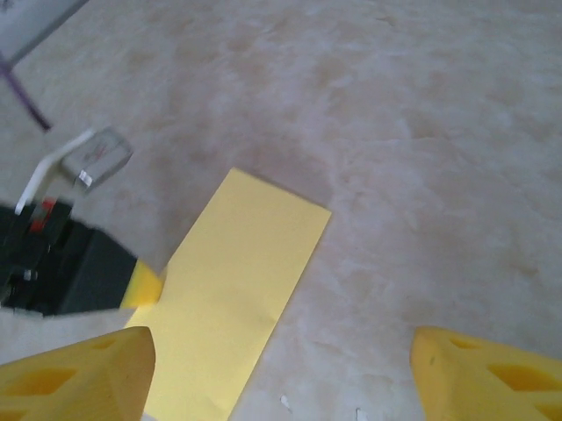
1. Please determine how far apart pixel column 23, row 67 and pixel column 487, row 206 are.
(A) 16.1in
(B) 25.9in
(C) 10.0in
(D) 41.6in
(B)
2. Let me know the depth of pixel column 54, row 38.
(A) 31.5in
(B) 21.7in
(B)
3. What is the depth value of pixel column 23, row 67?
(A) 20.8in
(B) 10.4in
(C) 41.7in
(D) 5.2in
(A)
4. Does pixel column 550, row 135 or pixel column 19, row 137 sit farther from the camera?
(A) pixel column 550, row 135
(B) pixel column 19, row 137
(B)
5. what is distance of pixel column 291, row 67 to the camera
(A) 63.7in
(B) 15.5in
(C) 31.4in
(B)
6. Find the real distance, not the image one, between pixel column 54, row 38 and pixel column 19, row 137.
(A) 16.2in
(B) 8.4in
(B)
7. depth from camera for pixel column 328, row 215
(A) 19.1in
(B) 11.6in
(B)
